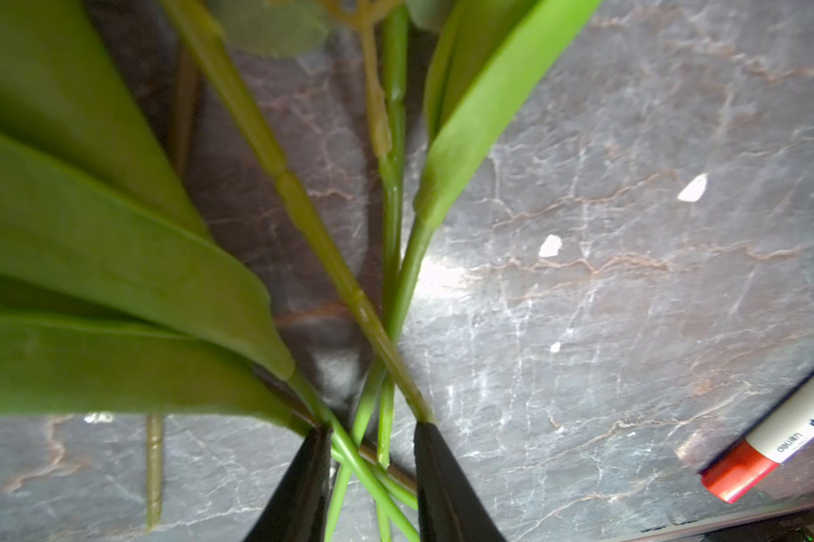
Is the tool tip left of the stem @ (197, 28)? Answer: No.
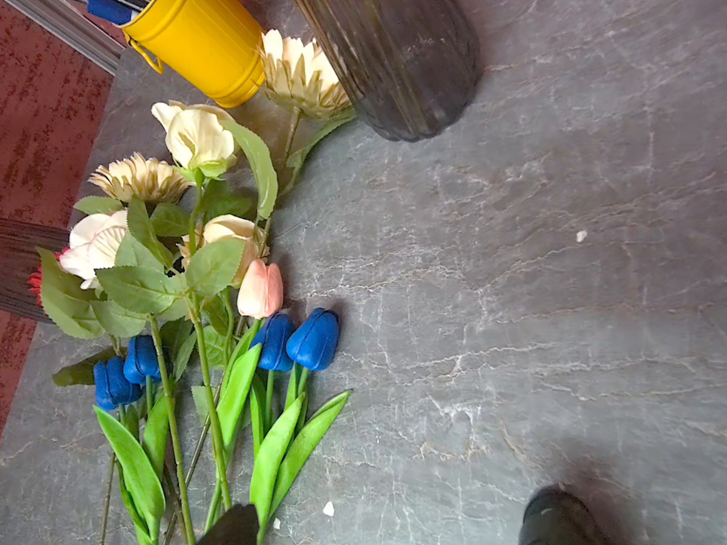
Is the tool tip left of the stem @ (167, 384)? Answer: No.
